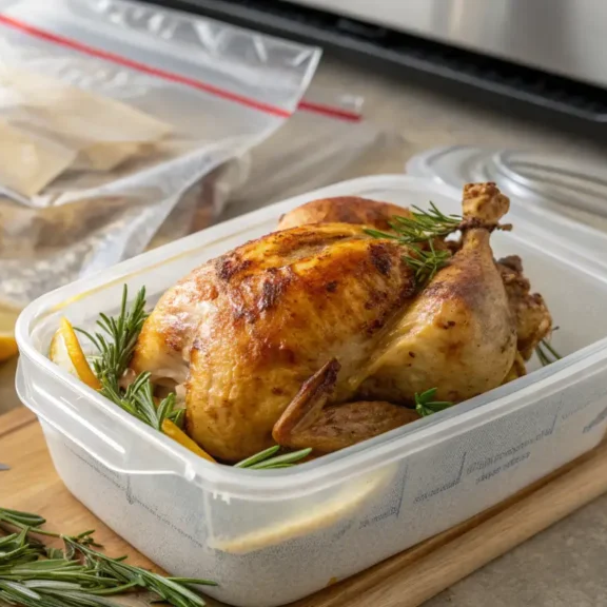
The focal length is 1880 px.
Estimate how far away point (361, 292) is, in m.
0.793
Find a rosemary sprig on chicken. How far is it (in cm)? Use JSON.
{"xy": [118, 360], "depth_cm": 82.1}
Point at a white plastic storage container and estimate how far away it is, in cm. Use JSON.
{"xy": [345, 484], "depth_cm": 76.3}
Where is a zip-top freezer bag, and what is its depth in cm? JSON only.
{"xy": [279, 164], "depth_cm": 119.5}
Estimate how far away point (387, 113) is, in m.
1.283
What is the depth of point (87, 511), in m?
0.844
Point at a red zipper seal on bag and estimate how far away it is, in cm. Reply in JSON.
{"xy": [137, 65], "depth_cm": 118.8}
